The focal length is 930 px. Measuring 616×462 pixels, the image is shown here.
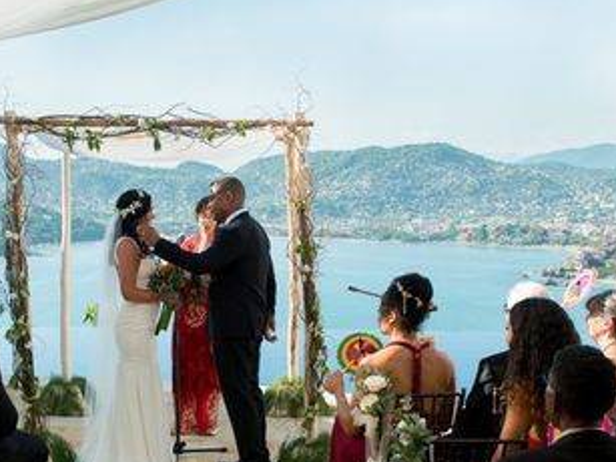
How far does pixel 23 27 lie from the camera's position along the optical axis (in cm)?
360

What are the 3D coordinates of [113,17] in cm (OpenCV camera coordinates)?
(-85, -93, 400)

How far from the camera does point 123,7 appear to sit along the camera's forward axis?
12.5 feet

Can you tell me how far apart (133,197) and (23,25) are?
2896 millimetres

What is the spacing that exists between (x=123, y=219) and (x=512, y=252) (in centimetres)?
536

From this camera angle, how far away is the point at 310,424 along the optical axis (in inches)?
279

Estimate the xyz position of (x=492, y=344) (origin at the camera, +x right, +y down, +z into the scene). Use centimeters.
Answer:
(99, 62, 520)

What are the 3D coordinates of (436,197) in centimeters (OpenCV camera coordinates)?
(197, -51, 1507)

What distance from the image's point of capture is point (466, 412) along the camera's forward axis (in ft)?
14.4

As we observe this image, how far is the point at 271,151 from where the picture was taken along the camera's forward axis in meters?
8.39

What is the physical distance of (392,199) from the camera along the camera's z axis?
1289 centimetres

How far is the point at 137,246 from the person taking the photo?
6411mm

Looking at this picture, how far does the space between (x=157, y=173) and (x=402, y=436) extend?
679 cm

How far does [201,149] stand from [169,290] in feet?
7.08

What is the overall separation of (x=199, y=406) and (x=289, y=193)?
6.47 ft

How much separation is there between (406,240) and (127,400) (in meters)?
6.53

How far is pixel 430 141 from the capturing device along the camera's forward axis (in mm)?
16147

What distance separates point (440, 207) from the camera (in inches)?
579
